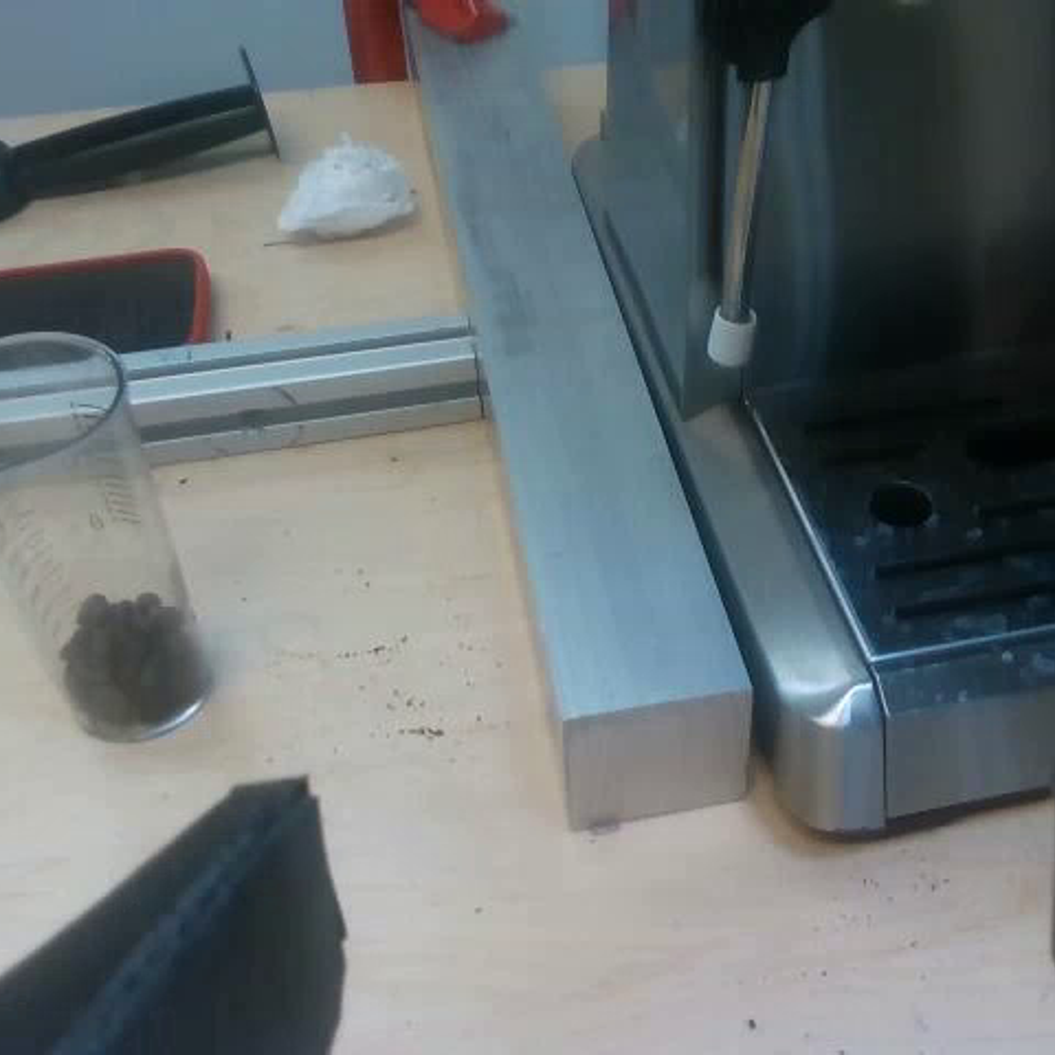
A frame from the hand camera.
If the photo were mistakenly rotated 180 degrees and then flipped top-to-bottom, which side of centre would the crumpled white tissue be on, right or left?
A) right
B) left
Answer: A)
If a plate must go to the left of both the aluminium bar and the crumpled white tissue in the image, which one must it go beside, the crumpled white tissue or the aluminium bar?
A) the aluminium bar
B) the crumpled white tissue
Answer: B)
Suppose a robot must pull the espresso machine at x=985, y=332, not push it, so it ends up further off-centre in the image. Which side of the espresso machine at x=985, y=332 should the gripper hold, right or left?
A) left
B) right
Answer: B)
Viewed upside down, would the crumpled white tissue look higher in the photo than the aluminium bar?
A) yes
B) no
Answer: B)
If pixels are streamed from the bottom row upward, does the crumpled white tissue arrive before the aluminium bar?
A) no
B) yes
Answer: A)
